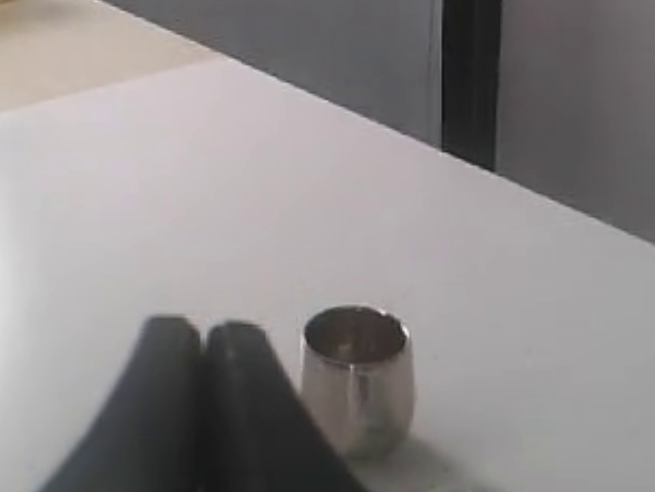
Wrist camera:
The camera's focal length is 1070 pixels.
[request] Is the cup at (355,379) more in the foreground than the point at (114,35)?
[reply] Yep.
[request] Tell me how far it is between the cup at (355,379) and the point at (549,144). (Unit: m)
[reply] Approximately 0.91 m.
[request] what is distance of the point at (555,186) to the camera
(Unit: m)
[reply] Approximately 1.52 m.
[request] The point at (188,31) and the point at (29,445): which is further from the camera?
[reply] The point at (188,31).
